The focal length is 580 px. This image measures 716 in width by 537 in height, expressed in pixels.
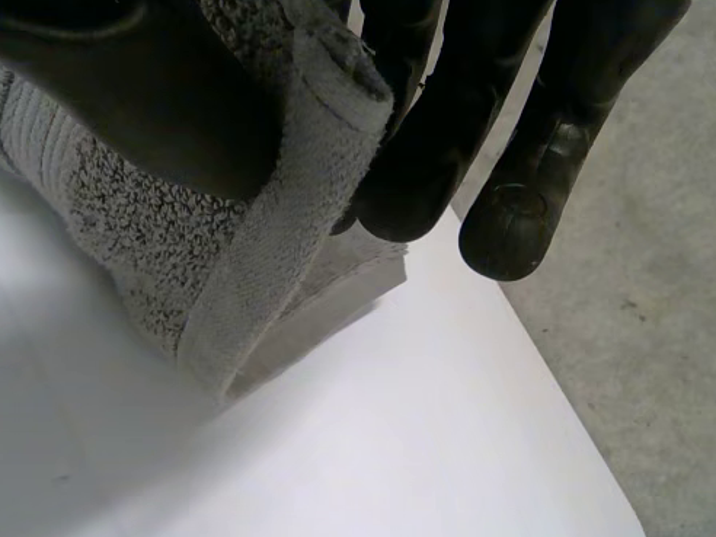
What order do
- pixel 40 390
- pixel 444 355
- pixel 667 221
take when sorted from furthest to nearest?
1. pixel 667 221
2. pixel 444 355
3. pixel 40 390

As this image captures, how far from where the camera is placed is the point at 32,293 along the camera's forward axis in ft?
0.65

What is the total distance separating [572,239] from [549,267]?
38mm

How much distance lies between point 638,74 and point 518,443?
0.37 metres

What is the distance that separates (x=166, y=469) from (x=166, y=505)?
0.01 m

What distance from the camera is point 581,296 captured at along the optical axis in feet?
2.06

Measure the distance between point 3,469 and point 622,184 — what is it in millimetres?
589

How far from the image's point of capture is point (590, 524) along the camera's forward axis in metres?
0.51

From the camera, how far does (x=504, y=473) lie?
422 mm

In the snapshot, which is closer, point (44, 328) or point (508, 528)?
point (44, 328)

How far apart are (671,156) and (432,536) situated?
1.472 feet

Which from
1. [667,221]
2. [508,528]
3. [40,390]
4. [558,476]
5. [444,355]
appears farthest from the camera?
[667,221]

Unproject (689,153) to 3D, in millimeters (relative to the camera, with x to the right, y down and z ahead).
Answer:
(316, -110, 566)

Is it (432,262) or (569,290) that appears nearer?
(432,262)

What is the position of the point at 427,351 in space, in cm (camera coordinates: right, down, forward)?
(5.0, 6.1, 42.2)

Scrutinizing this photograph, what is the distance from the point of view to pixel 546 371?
2.085 ft

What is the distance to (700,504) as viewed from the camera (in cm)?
60.4

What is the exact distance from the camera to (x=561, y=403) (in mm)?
620

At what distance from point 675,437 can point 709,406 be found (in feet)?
0.15

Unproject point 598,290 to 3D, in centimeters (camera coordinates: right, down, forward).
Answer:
(25.3, 2.3, 61.9)

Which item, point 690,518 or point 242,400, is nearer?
point 242,400

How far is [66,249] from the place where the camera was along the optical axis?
0.712 ft

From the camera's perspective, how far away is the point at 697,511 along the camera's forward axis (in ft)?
1.99
